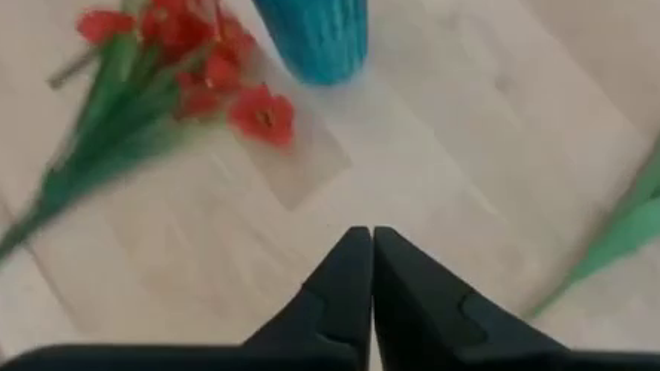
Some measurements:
pixel column 653, row 342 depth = 10.4 in.
pixel column 179, row 209 depth estimate = 11.5 in.
estimated depth of pixel column 64, row 248 = 11.6 in.
